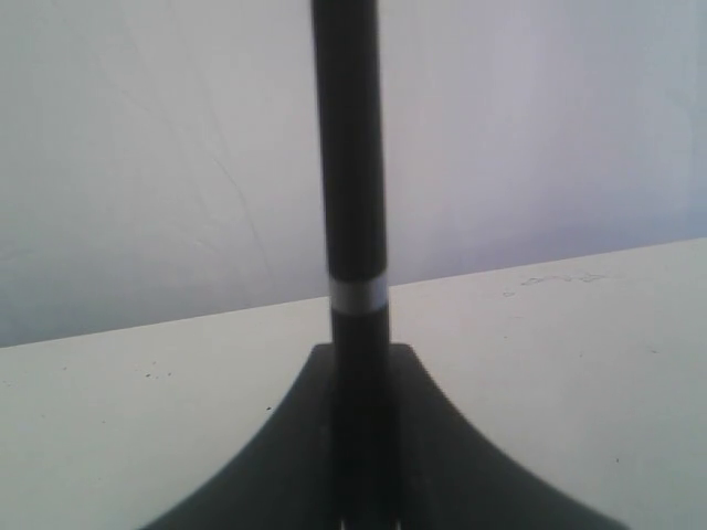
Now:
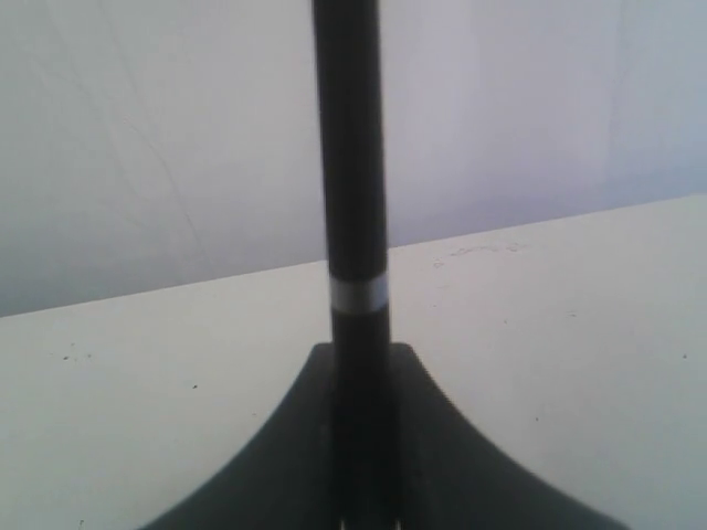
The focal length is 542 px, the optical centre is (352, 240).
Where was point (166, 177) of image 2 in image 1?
[240, 204]
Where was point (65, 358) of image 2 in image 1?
[146, 377]
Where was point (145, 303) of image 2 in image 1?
[218, 325]
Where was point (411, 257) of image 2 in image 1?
[479, 286]
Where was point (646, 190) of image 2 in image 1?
out of view
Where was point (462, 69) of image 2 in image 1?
[533, 95]
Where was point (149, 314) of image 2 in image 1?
[223, 336]
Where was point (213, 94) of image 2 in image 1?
[286, 125]
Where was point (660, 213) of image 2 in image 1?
out of view
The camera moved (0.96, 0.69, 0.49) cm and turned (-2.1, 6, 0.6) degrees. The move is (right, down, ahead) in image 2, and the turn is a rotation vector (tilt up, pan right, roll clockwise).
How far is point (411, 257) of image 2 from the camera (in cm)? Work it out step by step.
Match in image 1: (479, 286)
Lens distortion: small
Without the rotation = (479, 286) rotated by (2.1, -6, -0.6) degrees = (420, 264)
Parallax in x = 420 − 411 = 9 px, too small to triangulate
Depth ≈ 51.5 cm
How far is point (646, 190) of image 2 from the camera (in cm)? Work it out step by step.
Match in image 1: out of view, so can't triangulate
Depth ≈ 60.0 cm
